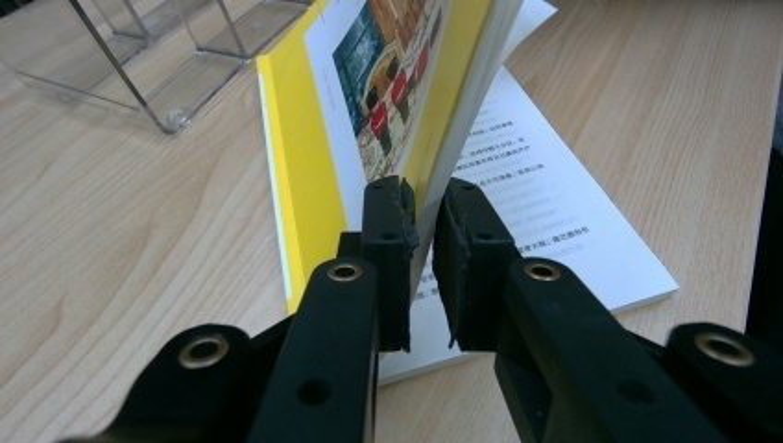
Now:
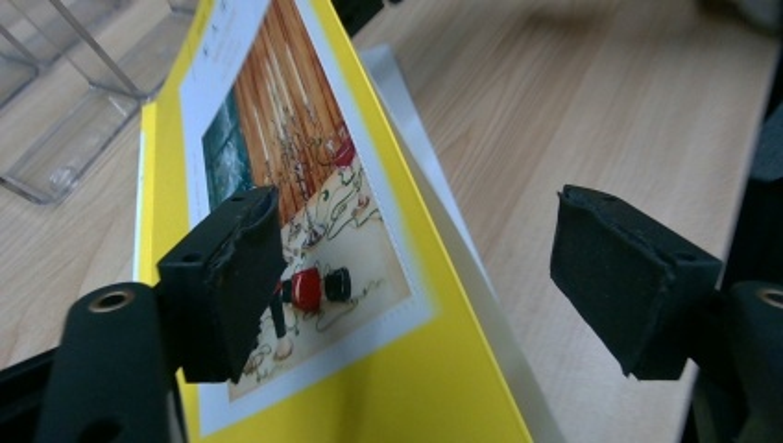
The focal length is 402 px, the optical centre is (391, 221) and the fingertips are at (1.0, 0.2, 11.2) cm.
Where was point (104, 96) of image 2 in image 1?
[208, 59]
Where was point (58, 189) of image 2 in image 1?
[174, 125]
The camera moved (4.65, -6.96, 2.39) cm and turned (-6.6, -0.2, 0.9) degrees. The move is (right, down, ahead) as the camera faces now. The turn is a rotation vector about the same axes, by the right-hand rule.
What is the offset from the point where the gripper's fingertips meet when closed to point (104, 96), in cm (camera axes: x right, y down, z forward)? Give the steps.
Match in image 1: (208, 59)
Lens distortion: small
Without the rotation = (208, 59) rotated by (6.6, 0.2, -0.9) degrees = (197, 6)
Disparity in x = 197 - 104 = 93 px
Pixels from centre = 197 - 391 = -194 px
Depth = (focal length × move right - pixels from centre × move ahead) / disparity = (402 × 4.65 - (-194) × 2.39) / 93 = (1869.3 - (-463.66)) / 93 = 2332.96 / 93 = 25.1 cm
Right of the camera ≈ -18.2 cm
Down from the camera ≈ -7.9 cm
From the fingertips = (right, down, depth) - fingertips = (-18.2, -7.9, 25.1) - (1.0, 0.2, 11.2) = (-19.2, -8.1, 13.9) cm
Between the fingers? no
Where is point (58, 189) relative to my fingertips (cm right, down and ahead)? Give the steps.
Match in image 1: (174, 125)
Lens distortion: small
Without the rotation = (174, 125) rotated by (6.6, 0.2, -0.9) degrees = (166, 78)
Disparity in y = 78 - 189 = -111 px
Pixels from centre = 78 - 221 = -143 px
Depth = (focal length × move down - pixels from centre × move ahead) / disparity = (402 × (-6.96) - (-143) × 2.39) / (-111) = (-2797.92 - (-341.77)) / (-111) = -2456.15 / (-111) = 22.1 cm
Right of the camera ≈ -18.5 cm
Down from the camera ≈ -1.8 cm
From the fingertips = (right, down, depth) - fingertips = (-18.5, -1.8, 22.1) - (1.0, 0.2, 11.2) = (-19.5, -2.0, 10.9) cm
Between the fingers? no
